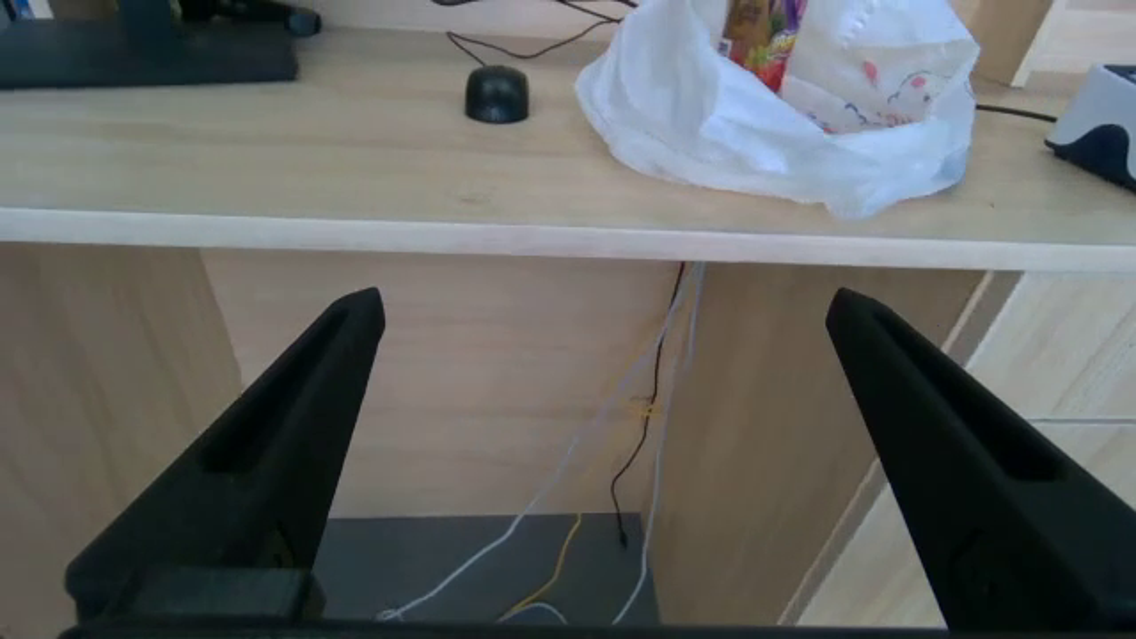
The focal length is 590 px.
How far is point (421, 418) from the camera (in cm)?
110.0
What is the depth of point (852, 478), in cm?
54.2
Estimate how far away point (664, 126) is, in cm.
36.9
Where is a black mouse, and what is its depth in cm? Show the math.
Position in the image: (494, 87)
Edge pixels: (465, 94), (528, 94)
Apparent size = 528 − 465 = 63 px
Physical size ≈ 5.0 cm
Depth = focal length × physical size / apparent size = 590 × 5.0 / 63 = 46.8 cm
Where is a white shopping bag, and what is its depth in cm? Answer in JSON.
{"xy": [849, 114], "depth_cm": 53.4}
